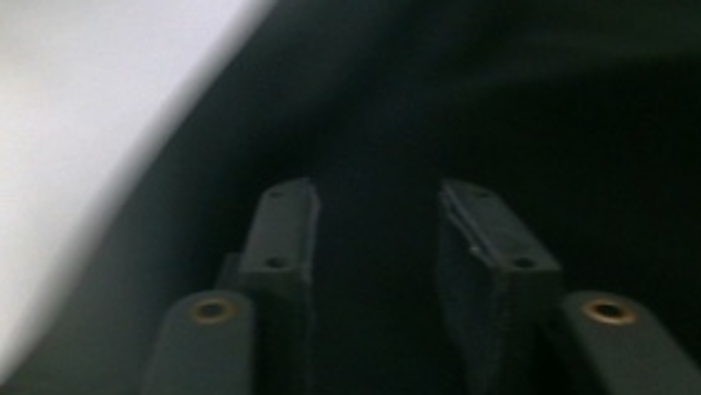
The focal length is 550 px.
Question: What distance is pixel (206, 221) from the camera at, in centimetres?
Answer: ~13.6 centimetres

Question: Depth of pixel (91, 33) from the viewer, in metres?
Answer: ~0.196 metres

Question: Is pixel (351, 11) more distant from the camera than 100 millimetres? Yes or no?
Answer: Yes

